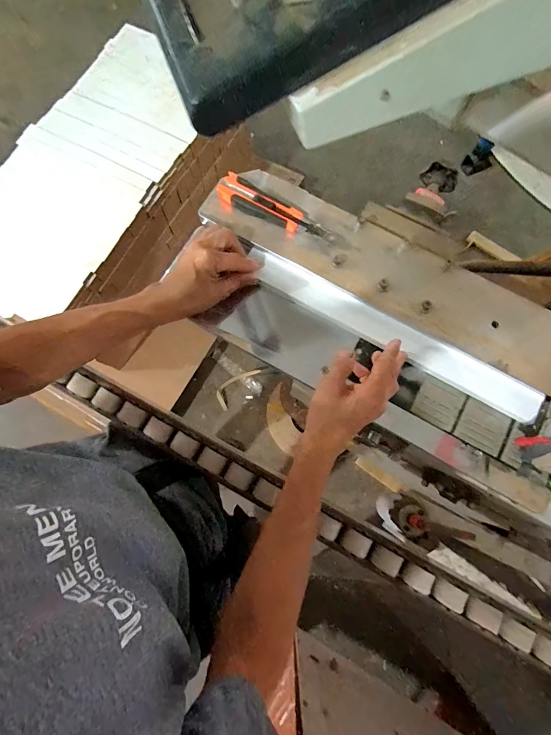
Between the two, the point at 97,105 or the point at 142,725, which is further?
the point at 97,105

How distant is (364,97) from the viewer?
21.4cm

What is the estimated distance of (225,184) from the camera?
19.11 inches

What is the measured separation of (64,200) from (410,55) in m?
1.12

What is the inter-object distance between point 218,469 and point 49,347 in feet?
0.80

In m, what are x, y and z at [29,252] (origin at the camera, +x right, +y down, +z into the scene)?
(-0.778, -0.362, 1.066)

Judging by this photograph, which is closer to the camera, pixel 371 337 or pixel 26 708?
pixel 26 708

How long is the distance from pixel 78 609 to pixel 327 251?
0.45 meters

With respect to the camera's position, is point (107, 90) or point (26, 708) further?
point (107, 90)

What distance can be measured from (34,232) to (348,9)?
1184 mm

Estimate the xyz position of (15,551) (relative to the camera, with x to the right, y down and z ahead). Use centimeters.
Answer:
(-15.4, 10.9, 20.0)

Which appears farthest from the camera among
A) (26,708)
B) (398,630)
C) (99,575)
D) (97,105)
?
(398,630)

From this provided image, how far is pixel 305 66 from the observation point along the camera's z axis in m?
0.20

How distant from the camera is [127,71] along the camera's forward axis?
1002mm

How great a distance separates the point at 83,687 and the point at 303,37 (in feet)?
1.20

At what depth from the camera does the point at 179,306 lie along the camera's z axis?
16.60 inches

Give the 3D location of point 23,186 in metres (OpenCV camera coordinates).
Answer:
(-0.727, -0.521, 0.972)

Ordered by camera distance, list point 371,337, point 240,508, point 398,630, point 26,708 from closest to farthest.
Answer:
point 26,708, point 371,337, point 240,508, point 398,630

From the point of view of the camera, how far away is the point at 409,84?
0.22 metres

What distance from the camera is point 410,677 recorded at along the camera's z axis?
43.48 inches

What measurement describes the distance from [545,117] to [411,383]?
0.30 m

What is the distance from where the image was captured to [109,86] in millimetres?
1000

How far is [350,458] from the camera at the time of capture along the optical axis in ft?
4.30
